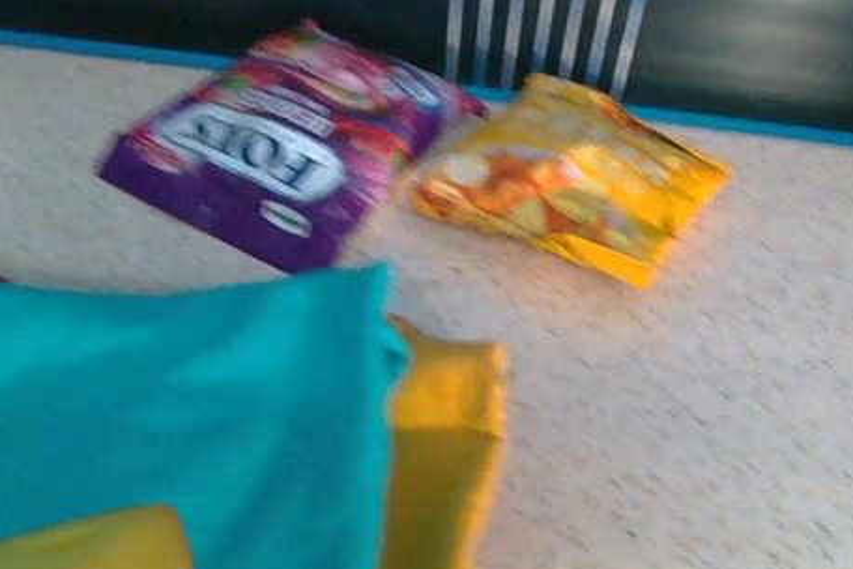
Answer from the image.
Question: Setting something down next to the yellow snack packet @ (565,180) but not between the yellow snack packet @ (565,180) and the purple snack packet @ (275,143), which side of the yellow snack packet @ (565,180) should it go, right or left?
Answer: right

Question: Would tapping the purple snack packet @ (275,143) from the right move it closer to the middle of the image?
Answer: no

